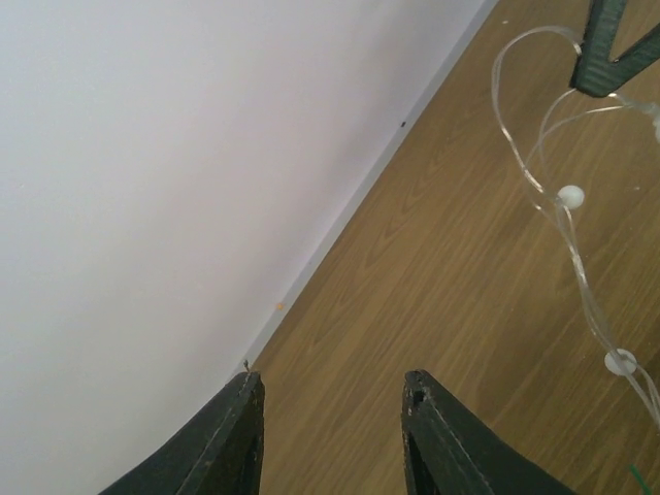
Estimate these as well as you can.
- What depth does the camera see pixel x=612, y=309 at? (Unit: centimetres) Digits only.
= 26.6
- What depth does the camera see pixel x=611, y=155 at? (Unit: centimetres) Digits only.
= 31.6
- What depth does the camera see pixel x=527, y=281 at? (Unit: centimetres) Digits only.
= 30.8
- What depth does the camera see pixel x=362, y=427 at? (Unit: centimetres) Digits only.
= 32.9
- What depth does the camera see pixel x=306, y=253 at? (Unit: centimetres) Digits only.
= 48.6
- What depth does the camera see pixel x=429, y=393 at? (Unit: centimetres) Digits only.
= 7.8
